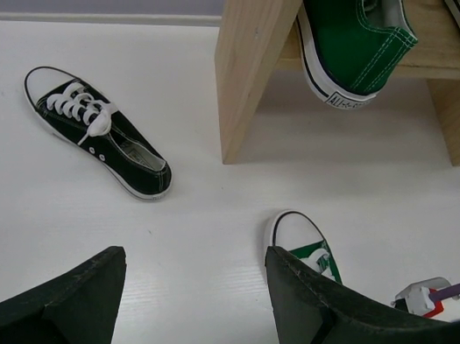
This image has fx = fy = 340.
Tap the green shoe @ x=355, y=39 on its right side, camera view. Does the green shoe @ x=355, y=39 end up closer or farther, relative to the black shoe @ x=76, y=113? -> Closer.
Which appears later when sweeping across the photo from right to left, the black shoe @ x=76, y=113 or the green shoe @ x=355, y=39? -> The black shoe.
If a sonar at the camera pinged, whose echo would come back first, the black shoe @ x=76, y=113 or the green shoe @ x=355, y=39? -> The green shoe.
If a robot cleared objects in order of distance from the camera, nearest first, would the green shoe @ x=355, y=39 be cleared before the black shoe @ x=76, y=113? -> Yes.
